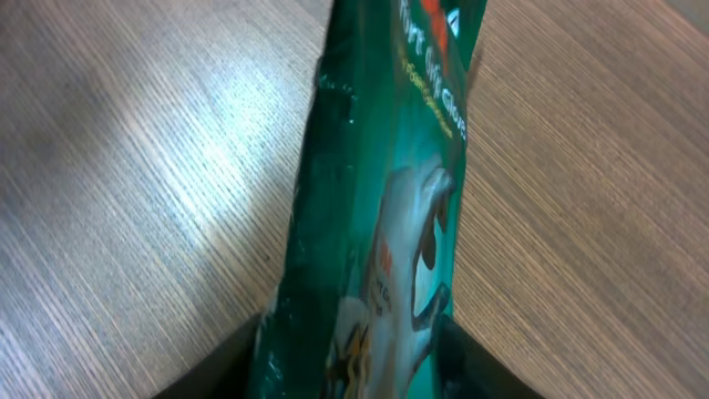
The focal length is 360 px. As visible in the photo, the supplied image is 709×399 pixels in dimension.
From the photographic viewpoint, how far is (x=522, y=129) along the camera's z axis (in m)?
0.23

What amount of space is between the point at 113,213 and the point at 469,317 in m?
0.19

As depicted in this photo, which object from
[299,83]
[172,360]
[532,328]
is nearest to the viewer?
[172,360]

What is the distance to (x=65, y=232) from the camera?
0.17 meters

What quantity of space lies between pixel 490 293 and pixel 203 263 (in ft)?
0.49

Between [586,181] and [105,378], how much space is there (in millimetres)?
276

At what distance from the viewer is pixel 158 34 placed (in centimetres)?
21.7

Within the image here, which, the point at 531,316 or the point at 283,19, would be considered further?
the point at 283,19

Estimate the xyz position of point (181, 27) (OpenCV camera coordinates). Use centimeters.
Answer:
(-10.5, -10.6, 22.1)

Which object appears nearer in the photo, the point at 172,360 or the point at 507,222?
the point at 172,360

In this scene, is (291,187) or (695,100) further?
(695,100)

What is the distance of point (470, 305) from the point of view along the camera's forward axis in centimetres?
18.6

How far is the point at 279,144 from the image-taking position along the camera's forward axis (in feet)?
0.67

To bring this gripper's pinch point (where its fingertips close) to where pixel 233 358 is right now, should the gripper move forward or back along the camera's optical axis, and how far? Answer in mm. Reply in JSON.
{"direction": "back", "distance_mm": 27}

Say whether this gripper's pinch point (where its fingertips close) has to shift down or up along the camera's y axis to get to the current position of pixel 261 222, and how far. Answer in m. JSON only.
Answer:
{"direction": "up", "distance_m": 0.022}

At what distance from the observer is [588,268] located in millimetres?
201

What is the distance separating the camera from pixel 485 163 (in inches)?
8.46

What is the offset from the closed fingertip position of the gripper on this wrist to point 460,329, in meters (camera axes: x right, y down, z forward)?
(0.025, -0.005, -0.014)

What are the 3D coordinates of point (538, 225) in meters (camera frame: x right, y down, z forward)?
(0.108, 0.016, 0.206)

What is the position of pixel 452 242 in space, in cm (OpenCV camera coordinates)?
(5.5, 2.4, 19.5)

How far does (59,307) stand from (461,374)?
0.18m

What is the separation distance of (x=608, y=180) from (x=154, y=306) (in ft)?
0.87

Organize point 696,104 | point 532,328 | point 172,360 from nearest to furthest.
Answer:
point 172,360 < point 532,328 < point 696,104

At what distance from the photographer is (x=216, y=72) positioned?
21.3 cm

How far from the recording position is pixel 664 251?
0.689ft

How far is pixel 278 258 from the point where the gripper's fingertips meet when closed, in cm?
9.5

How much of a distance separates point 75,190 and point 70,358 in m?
0.08
